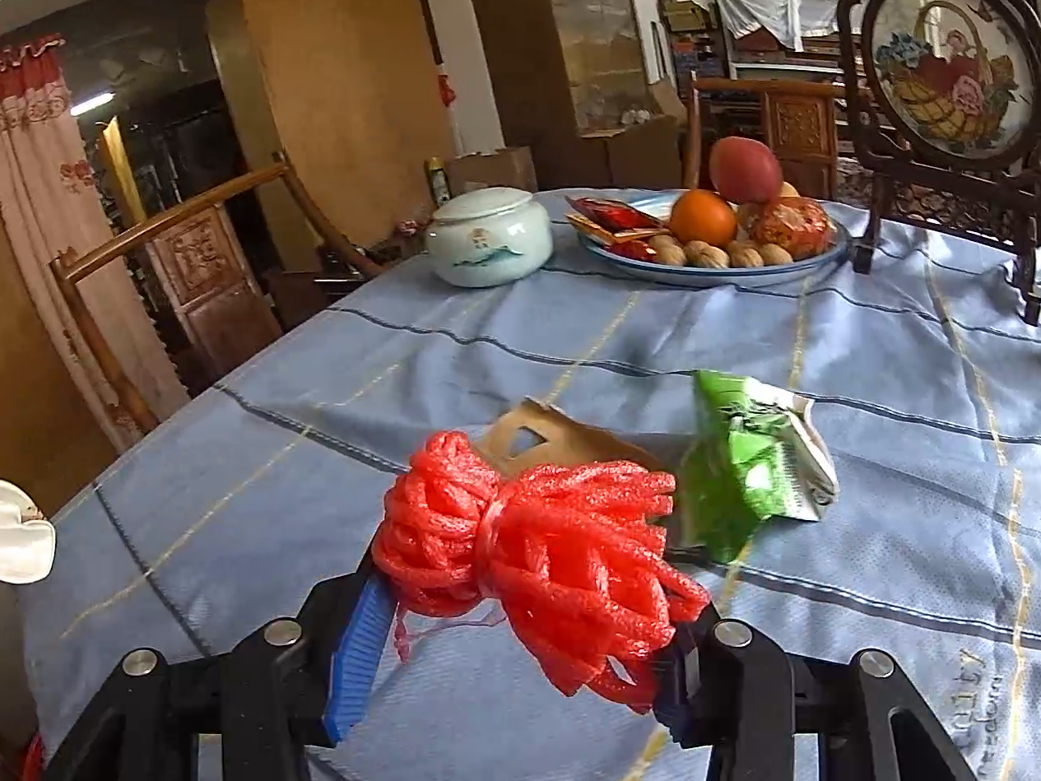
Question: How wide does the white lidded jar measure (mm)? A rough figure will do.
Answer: 133

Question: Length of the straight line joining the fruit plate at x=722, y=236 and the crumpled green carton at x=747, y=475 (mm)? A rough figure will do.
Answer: 353

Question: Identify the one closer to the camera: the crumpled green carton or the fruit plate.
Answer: crumpled green carton

